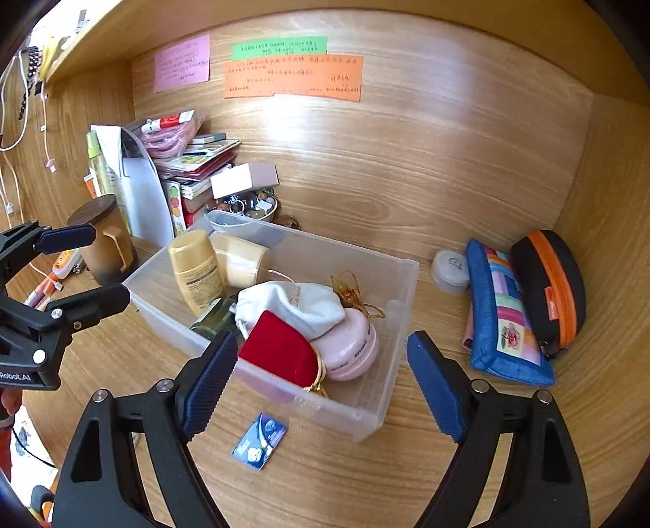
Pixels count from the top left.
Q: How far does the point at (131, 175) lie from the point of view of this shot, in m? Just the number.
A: 0.291
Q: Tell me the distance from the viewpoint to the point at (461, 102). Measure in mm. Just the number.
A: 216
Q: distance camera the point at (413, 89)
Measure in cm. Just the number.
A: 22.8
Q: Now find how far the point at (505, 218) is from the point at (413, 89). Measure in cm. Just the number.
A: 21.3
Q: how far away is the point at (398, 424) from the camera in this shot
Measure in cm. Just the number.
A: 19.0
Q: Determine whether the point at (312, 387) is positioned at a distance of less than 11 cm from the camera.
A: No.
